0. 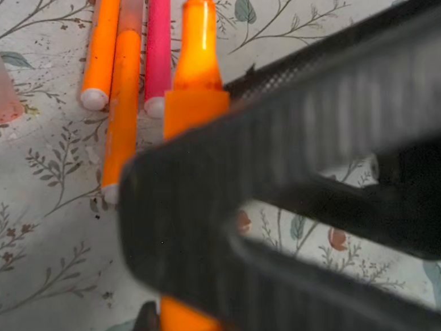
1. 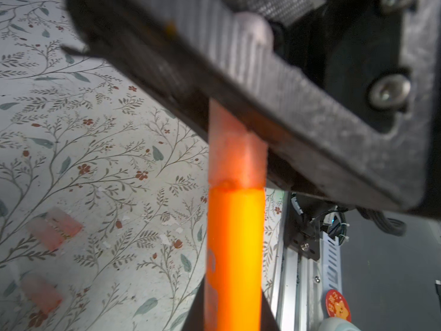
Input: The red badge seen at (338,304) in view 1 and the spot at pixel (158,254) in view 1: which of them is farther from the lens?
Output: red badge seen at (338,304) in view 1
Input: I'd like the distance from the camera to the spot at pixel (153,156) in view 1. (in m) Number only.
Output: 0.350
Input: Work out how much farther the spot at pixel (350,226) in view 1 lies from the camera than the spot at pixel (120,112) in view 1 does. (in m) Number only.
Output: 0.062
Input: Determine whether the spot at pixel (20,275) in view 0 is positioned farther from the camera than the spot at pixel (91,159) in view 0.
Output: no
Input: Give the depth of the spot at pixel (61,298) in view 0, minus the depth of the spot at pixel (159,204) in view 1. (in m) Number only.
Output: -0.128
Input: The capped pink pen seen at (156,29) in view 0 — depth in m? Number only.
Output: 0.231
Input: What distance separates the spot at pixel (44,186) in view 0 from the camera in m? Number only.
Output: 0.189
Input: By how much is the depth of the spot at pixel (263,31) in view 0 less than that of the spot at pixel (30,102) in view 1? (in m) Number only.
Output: 0.048
